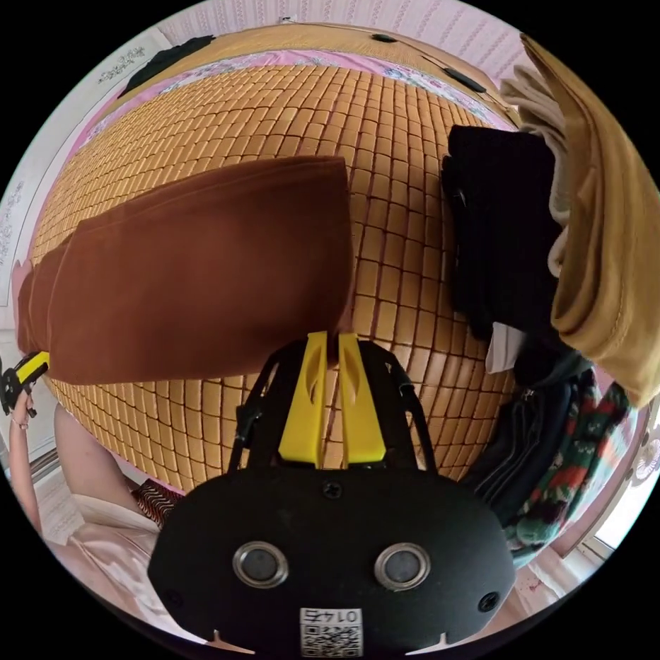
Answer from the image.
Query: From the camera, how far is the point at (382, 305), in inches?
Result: 8.2 in
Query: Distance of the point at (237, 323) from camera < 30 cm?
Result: Yes
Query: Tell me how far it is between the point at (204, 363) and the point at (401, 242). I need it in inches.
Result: 10.1 in
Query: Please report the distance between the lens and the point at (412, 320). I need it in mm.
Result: 210 mm
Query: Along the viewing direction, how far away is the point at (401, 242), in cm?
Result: 21.0 cm
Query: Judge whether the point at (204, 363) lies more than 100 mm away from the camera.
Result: Yes
